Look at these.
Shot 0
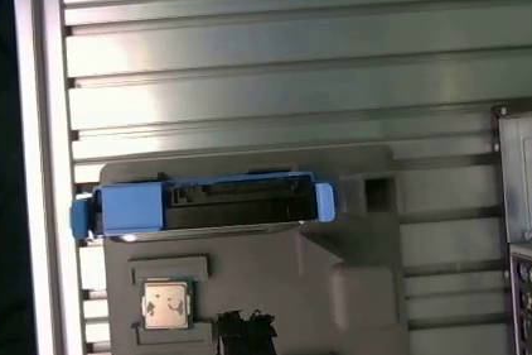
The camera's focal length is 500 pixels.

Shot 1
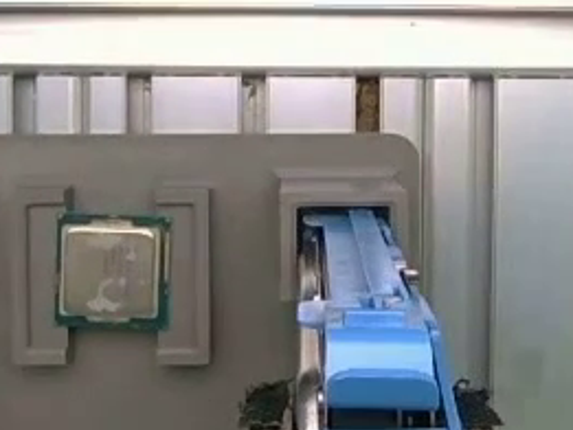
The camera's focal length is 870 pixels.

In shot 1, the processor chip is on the left.
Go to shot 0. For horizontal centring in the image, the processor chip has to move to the right.
